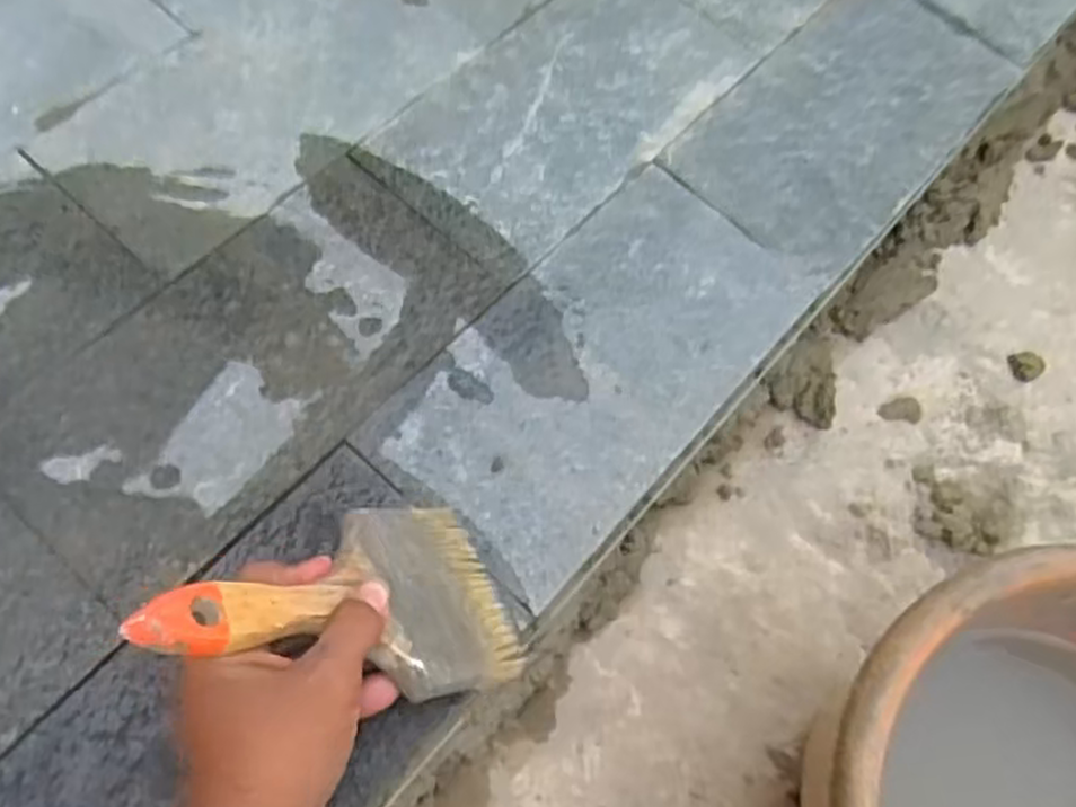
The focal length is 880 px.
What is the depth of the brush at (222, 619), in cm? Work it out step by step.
Opposite edges: (118, 628), (516, 628)
Actual size across the line of sight ≈ 18.2 cm
Apparent size = 516 - 118 = 398 px
Depth = focal length · actual size / apparent size = 880 · 18.2 / 398 = 40.2 cm
